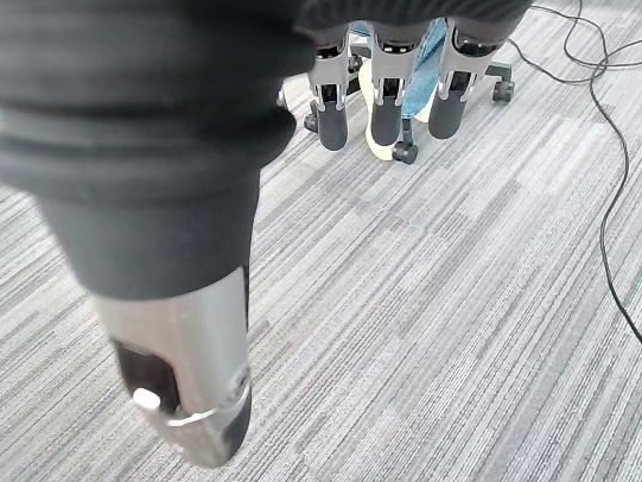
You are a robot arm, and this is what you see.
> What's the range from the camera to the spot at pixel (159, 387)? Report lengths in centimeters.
About 6.5 centimeters from the camera.
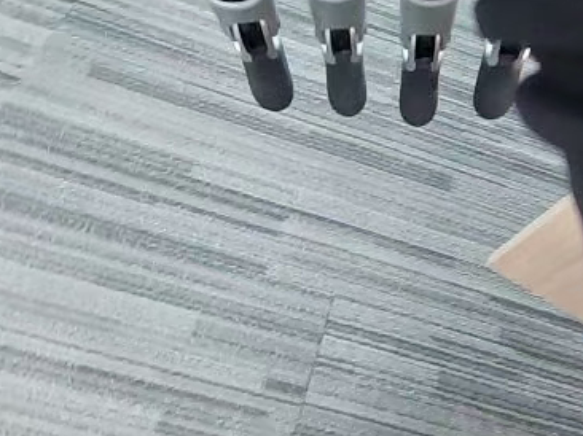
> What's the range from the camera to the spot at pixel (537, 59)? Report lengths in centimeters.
About 6.2 centimeters from the camera.
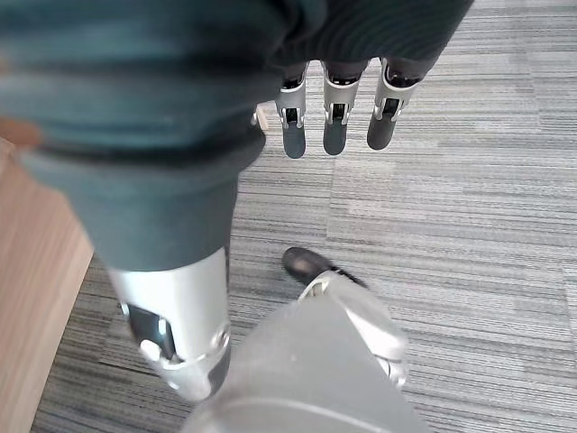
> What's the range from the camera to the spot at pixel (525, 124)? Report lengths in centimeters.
About 56.7 centimeters from the camera.
